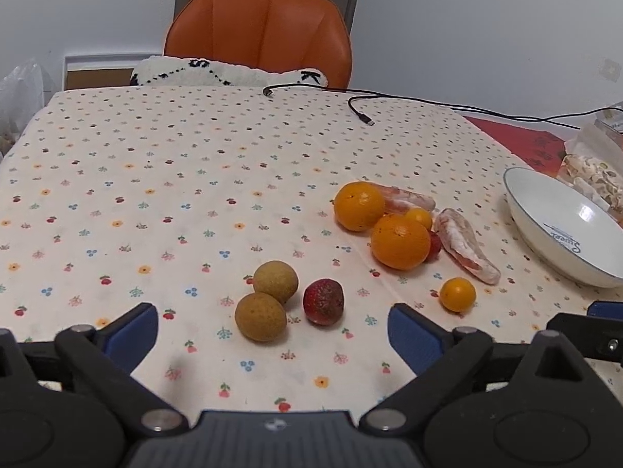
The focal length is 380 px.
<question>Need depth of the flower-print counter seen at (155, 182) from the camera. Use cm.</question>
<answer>It's roughly 31 cm from the lens.</answer>
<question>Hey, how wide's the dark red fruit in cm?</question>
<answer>I'd say 2 cm.</answer>
